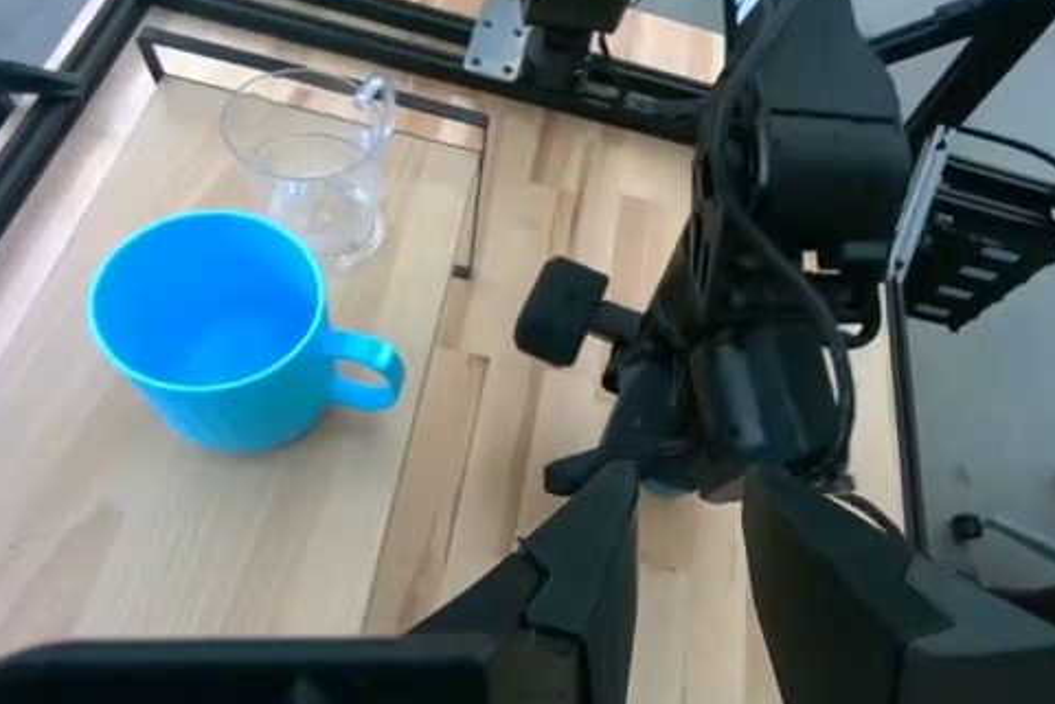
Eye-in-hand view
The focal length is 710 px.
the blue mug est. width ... 11 centimeters
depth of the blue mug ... 34 centimeters
